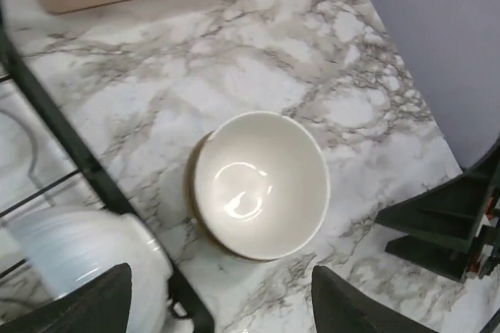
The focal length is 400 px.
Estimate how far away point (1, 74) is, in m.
0.329
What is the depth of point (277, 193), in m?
0.360
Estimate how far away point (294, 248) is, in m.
0.321
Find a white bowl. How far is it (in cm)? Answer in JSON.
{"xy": [261, 186], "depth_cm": 36.4}
